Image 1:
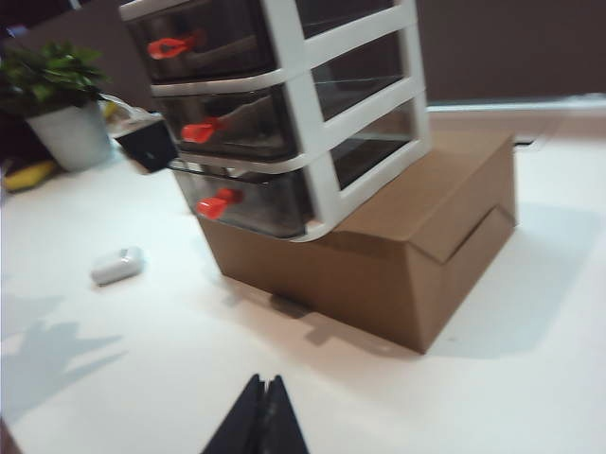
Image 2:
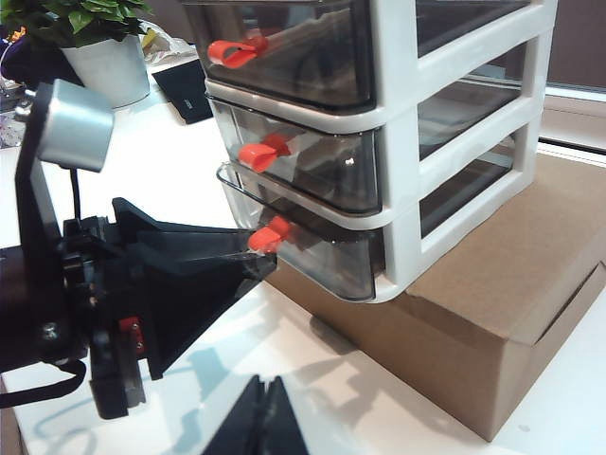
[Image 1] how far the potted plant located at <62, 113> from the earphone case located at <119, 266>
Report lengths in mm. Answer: 575
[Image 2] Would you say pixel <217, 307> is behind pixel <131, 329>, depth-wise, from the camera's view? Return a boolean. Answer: True
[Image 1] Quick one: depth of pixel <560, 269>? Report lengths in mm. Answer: 328
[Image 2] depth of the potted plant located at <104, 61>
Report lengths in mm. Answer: 850
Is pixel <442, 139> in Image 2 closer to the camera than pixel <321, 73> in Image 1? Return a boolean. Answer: True
